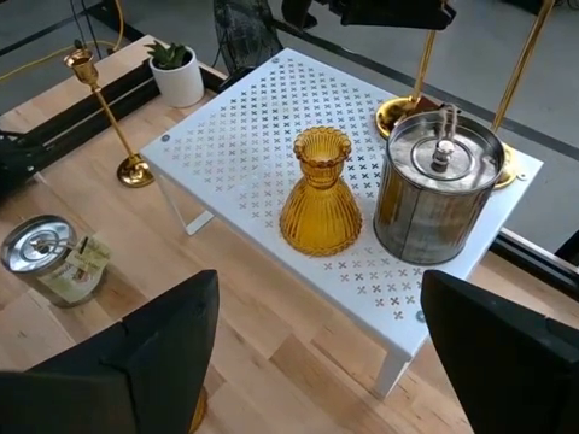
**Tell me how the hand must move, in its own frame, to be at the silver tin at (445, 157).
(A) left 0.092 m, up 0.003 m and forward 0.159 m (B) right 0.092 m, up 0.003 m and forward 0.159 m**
(B) right 0.092 m, up 0.003 m and forward 0.159 m

